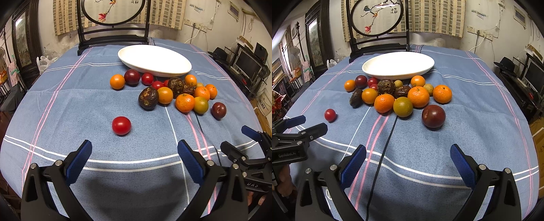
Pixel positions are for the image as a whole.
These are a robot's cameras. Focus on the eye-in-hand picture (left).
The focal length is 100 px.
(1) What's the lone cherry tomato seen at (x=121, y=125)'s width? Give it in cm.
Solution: A gripper closing on the lone cherry tomato seen at (x=121, y=125) needs an opening of about 3 cm.
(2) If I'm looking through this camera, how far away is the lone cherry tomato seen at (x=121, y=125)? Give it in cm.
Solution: In camera coordinates, the lone cherry tomato seen at (x=121, y=125) has a depth of 16 cm.
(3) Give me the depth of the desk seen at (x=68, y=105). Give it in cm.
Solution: The depth of the desk seen at (x=68, y=105) is 21 cm.
